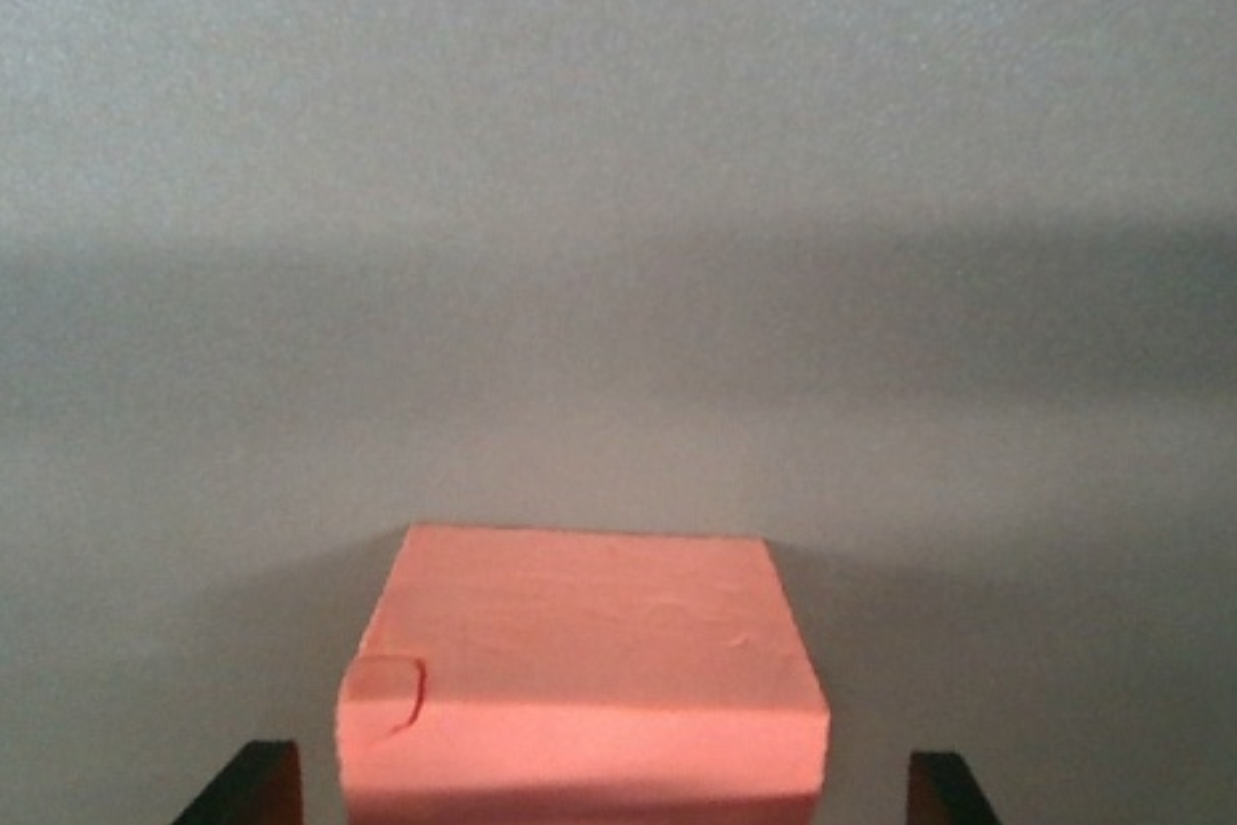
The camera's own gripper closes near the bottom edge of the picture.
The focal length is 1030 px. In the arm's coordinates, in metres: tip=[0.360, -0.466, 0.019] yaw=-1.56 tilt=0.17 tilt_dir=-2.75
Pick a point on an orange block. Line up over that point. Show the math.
Orange block: pixel (583, 762)
Spot straight below the gripper: (606, 803)
Gap right in the image: about -0.002 m
Gap up in the image: about 0.028 m
Image right, in the arm's axes = (cos(yaw), sin(yaw)) = (cos(-1.56), sin(-1.56)) = (0.011, -1.000)
Image up, in the arm's axes = (-sin(yaw), cos(yaw)) = (1.000, 0.011)
Move = gap right * image right + gap up * image up = -0.002 * (0.011, -1.000) + 0.028 * (1.000, 0.011) = (0.028, 0.002) m
Target = tip + move = (0.360, -0.466) + (0.028, 0.002) = (0.388, -0.464) m
Length of the move = sqrt(0.028^2 + 0.002^2) = 0.028 m
Lined up to begin with (within 0.02 m)? 0.028 >= 0.02, so no
